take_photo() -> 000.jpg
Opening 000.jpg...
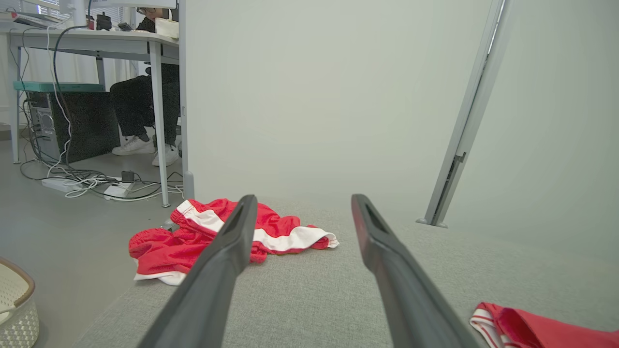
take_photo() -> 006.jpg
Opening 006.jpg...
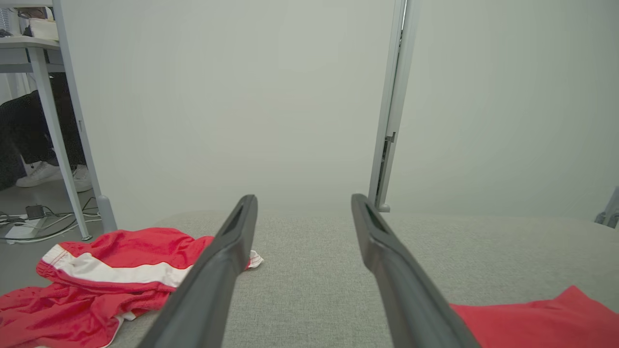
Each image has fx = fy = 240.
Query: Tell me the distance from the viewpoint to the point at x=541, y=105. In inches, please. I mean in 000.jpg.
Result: 26.7 in
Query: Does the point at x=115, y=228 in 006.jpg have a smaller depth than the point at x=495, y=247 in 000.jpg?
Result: nope
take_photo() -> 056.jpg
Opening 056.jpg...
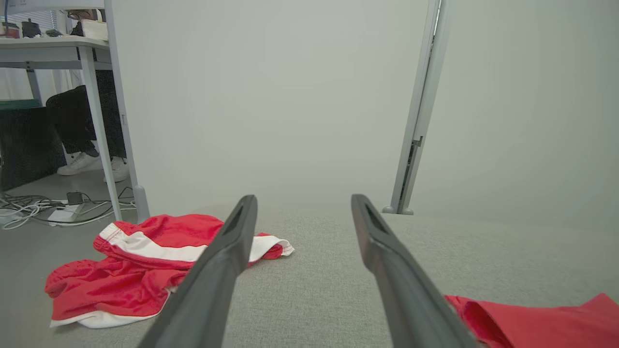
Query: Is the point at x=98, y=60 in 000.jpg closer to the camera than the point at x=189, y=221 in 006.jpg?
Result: nope
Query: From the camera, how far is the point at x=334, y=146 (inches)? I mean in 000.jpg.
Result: 33.7 in
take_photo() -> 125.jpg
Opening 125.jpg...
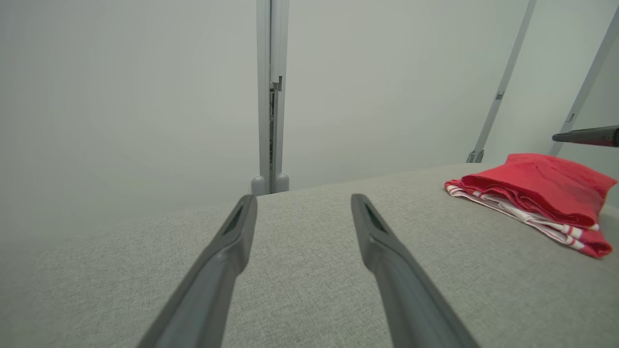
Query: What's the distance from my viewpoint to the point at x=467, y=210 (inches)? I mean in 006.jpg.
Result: 35.2 in
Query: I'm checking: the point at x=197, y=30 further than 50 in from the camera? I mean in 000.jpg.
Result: nope
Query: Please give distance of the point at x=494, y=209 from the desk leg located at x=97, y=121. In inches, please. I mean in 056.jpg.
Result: 63.4 in
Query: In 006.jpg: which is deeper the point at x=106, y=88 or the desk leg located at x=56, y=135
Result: the desk leg located at x=56, y=135
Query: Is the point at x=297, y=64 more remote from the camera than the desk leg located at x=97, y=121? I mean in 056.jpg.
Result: nope
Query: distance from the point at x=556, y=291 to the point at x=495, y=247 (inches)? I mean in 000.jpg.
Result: 5.0 in
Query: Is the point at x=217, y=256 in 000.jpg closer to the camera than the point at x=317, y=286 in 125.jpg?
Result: yep
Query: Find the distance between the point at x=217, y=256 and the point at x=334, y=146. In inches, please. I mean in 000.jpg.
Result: 31.9 in
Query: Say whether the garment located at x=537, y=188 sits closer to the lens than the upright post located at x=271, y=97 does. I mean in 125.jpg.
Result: yep
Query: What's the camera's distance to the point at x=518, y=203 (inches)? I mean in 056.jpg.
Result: 32.9 in
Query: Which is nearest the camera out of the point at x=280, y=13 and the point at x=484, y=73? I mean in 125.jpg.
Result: the point at x=280, y=13
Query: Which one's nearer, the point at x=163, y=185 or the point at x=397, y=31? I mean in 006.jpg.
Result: the point at x=397, y=31
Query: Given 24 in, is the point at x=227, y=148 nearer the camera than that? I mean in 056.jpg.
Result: nope
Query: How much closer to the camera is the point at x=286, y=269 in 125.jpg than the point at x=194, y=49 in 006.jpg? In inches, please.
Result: 18.8 in
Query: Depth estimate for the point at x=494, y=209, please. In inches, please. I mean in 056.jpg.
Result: 33.5 in
